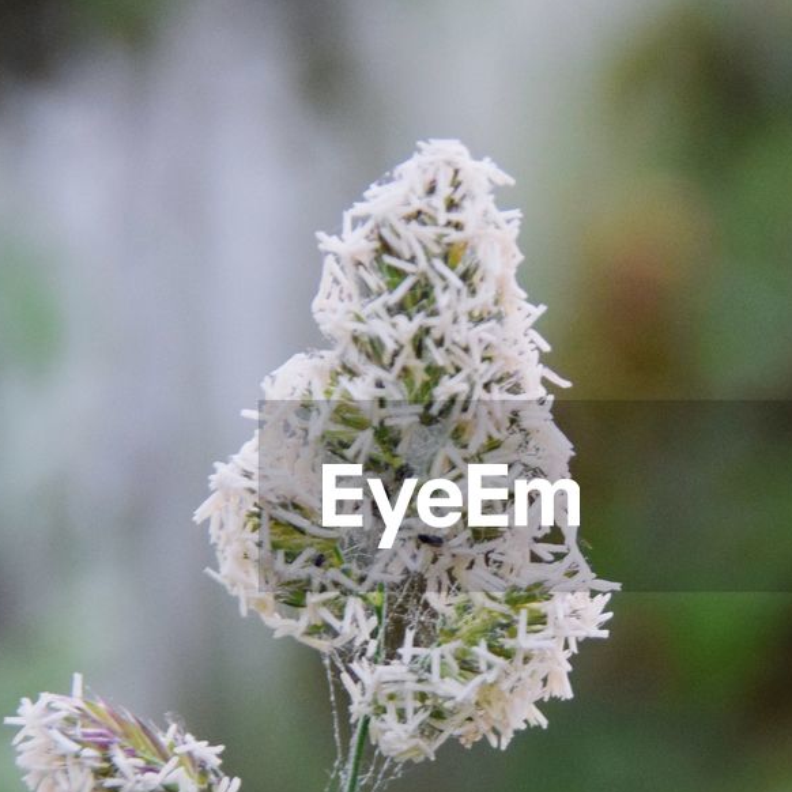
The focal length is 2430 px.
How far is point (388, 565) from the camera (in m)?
0.16
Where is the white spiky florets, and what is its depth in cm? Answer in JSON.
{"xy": [423, 422], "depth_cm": 16.0}
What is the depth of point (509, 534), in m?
0.16
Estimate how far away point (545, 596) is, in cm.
16.3
